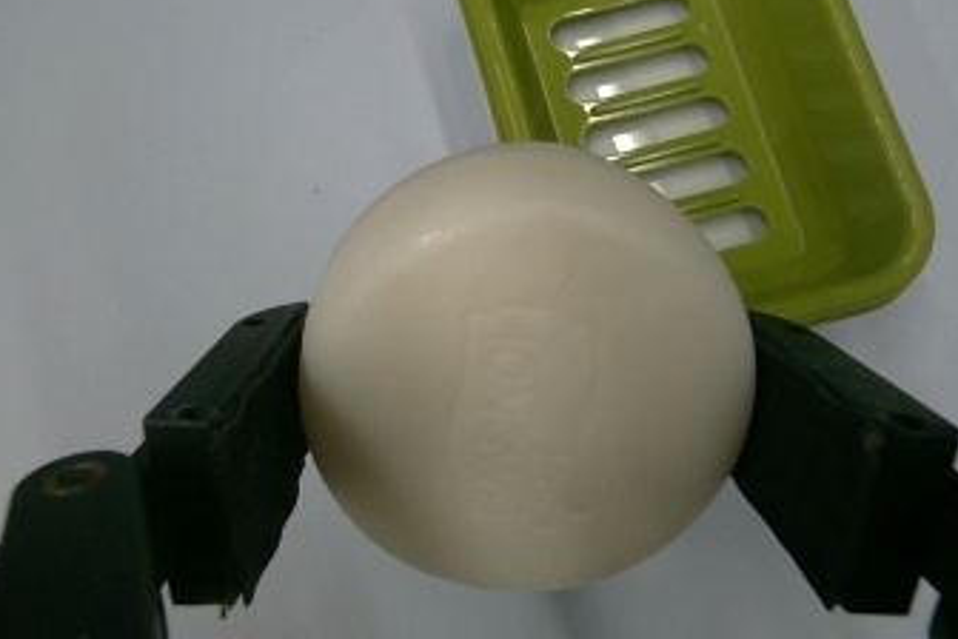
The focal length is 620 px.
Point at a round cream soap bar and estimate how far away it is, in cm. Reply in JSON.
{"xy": [526, 380], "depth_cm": 7.5}
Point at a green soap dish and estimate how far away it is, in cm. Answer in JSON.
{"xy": [682, 61], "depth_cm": 18.2}
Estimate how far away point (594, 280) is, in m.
0.073
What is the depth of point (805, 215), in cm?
16.8
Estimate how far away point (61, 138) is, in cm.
19.9
